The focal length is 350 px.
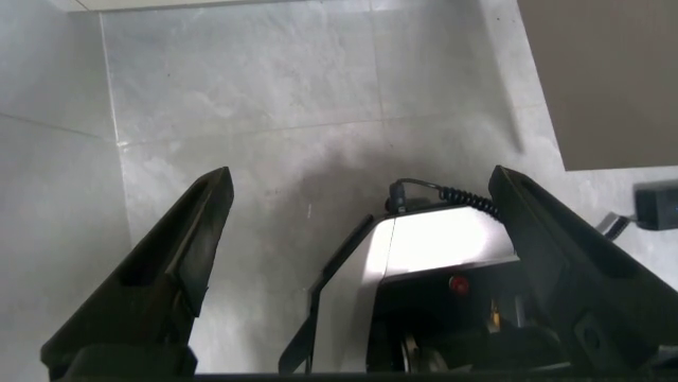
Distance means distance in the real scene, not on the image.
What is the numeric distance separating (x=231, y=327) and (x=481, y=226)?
56.9 centimetres

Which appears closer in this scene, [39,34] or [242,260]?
[39,34]

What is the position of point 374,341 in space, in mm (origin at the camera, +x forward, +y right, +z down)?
(550, 59, 233)

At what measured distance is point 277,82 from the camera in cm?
75.3

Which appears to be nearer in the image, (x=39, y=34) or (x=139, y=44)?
(x=39, y=34)

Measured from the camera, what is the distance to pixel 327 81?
76.4 centimetres

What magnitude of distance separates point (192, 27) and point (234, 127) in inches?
9.00

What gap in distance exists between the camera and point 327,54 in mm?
761

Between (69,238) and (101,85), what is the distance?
323 millimetres

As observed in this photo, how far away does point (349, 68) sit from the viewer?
0.767 metres

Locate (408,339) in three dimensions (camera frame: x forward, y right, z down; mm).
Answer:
(552, 114, 231)

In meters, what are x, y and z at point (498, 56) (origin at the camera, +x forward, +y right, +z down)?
(0.800, 0.376, -0.324)

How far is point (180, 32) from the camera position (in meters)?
0.726

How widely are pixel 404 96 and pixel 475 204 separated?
355 mm

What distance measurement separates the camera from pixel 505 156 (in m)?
0.808

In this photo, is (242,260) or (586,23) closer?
(586,23)

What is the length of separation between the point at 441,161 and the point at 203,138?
0.532 metres

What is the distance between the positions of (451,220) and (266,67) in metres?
0.507

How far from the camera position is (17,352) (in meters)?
0.438

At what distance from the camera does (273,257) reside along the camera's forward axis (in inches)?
30.21

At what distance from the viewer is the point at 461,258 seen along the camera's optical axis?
540mm
